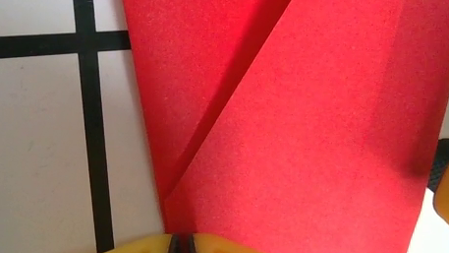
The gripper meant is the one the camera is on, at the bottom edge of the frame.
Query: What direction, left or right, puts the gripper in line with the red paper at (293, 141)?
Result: right
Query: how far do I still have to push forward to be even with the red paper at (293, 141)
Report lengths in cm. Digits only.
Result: 1.6
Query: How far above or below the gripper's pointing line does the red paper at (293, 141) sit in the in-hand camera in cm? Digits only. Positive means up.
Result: +2.1
